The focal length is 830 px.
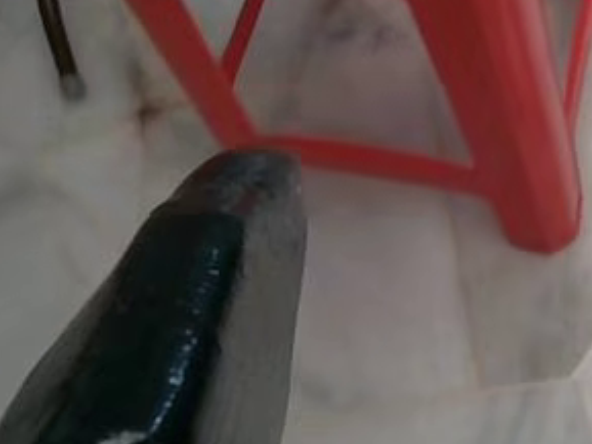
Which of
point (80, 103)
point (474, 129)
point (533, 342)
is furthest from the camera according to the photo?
point (80, 103)

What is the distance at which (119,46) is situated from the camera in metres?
0.975

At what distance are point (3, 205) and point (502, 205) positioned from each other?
56.4cm

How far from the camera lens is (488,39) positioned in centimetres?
45.8

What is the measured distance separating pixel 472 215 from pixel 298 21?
300 mm

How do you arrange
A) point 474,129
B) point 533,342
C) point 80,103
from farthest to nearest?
1. point 80,103
2. point 533,342
3. point 474,129

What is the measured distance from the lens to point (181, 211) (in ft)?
0.254

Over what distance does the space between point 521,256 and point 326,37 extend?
322 millimetres

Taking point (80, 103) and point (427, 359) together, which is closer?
point (427, 359)

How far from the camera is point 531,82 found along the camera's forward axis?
518 millimetres

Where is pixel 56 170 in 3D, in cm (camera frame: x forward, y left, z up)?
(94.8, 25.5, 5.7)

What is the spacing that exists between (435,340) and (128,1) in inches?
15.53

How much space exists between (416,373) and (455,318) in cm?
6.1

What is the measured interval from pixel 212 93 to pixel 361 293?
0.246 meters

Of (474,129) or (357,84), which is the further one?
(357,84)

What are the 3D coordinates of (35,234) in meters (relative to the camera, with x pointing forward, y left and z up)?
(0.931, 0.270, -0.012)

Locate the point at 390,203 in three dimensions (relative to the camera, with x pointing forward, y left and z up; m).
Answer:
(0.809, -0.094, 0.018)

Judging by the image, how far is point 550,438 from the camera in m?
0.683

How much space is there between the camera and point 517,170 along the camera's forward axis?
60.1 cm

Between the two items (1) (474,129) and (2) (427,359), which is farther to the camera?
(2) (427,359)

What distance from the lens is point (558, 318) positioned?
2.338 feet

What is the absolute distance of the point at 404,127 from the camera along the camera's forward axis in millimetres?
825

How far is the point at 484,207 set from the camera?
30.40 inches
